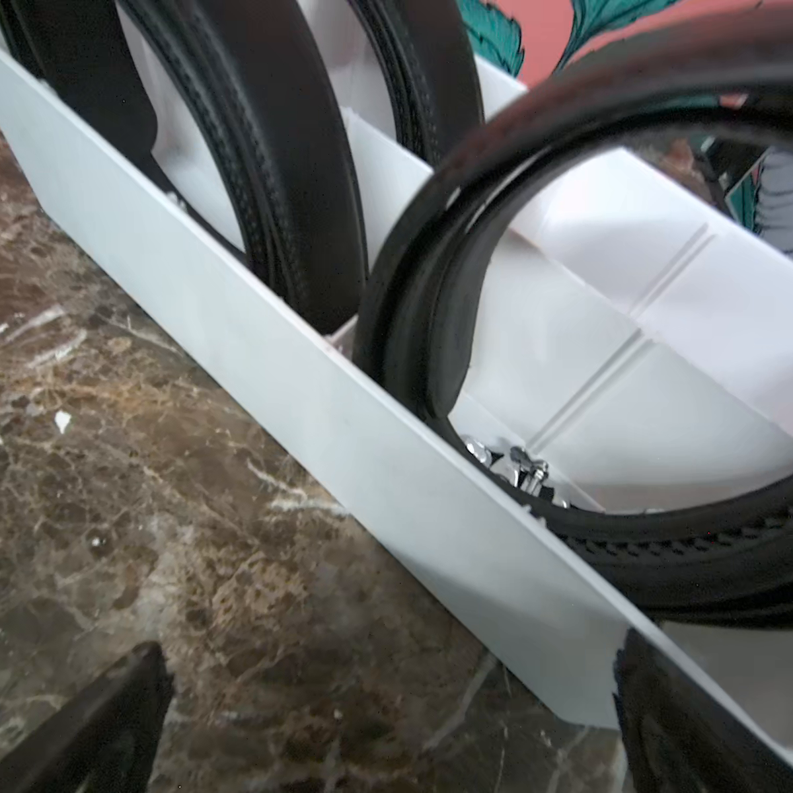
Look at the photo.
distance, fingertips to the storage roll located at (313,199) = 11.5 cm
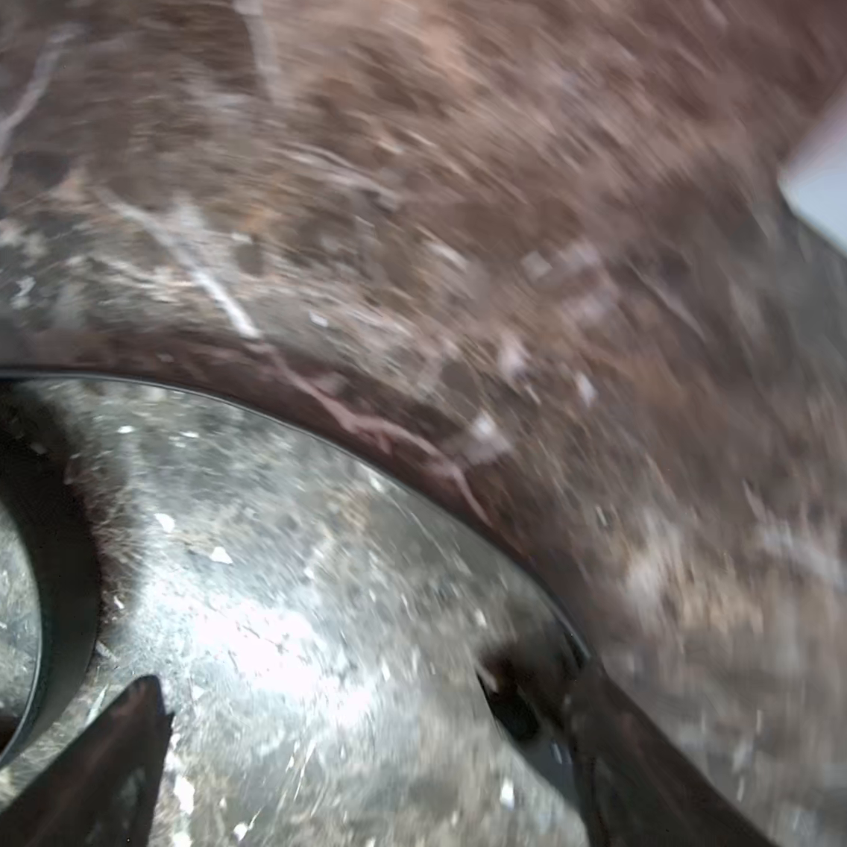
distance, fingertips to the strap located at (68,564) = 16.5 cm
